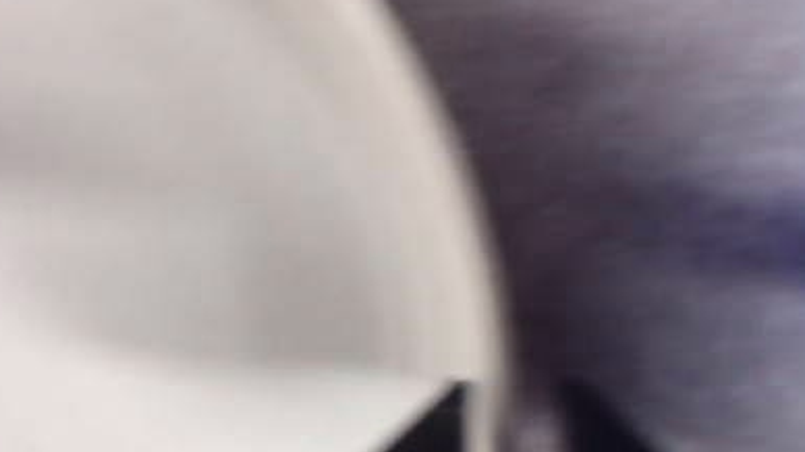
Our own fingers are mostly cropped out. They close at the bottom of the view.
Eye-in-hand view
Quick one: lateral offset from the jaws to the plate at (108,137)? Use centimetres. left by 6.5 centimetres
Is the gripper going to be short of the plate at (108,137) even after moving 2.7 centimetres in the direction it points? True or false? true
